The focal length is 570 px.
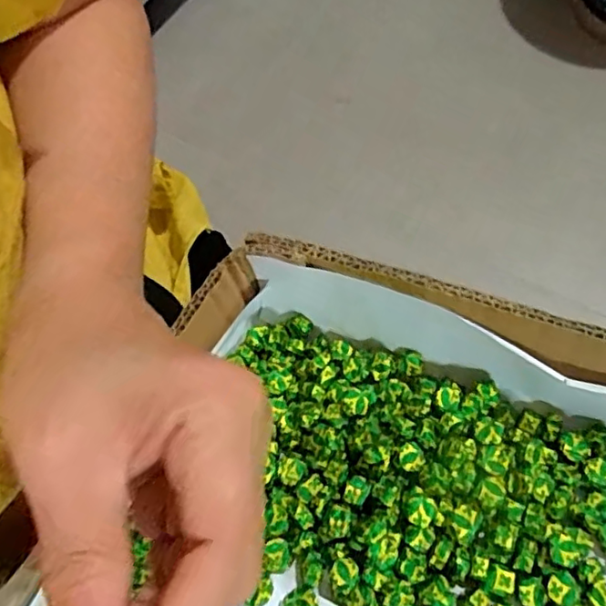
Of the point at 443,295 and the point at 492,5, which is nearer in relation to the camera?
the point at 443,295

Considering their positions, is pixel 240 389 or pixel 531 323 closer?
pixel 240 389

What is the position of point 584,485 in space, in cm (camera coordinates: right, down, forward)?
(12.1, 7.8, 23.8)

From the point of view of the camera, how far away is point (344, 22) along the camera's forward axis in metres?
0.91

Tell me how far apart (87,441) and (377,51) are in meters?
0.87

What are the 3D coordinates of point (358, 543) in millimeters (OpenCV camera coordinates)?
(24, 96, 240)

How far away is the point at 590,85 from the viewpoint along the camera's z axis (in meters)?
0.82

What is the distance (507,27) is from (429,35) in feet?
0.43

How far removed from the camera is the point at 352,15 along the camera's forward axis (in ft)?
2.99

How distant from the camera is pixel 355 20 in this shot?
90.6cm

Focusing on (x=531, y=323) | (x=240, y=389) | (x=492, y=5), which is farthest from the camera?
(x=492, y=5)

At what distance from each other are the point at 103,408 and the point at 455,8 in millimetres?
934

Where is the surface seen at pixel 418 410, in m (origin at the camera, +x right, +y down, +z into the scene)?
(0.053, 0.048, 0.257)

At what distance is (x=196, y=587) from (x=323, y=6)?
965 mm

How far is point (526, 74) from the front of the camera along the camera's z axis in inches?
32.92

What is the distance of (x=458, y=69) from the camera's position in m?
0.86

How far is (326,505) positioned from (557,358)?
11.4 cm

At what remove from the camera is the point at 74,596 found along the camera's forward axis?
0.501ft

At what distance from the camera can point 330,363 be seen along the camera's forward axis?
0.931 ft

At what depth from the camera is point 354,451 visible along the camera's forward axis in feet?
0.87

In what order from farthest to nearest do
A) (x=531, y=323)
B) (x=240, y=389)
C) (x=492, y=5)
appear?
(x=492, y=5), (x=531, y=323), (x=240, y=389)

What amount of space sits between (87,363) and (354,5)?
3.024ft
